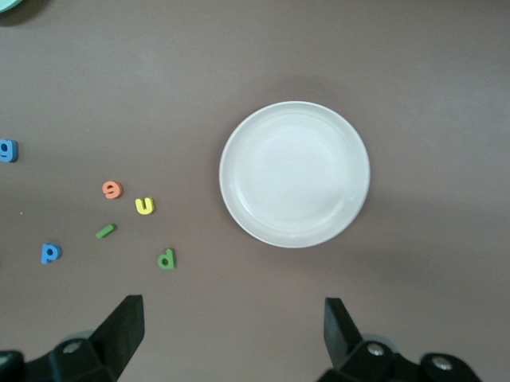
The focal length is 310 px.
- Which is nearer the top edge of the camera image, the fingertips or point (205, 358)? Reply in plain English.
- The fingertips are nearer the top of the camera image than point (205, 358).
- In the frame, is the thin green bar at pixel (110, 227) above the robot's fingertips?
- Yes.
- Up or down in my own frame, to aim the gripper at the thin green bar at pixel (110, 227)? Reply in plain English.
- The gripper should go down.
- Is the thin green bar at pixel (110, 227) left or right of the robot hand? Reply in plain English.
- Left, judging by the image.
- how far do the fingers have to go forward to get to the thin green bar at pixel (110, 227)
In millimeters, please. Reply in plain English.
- Roughly 300 mm ahead of the tips.
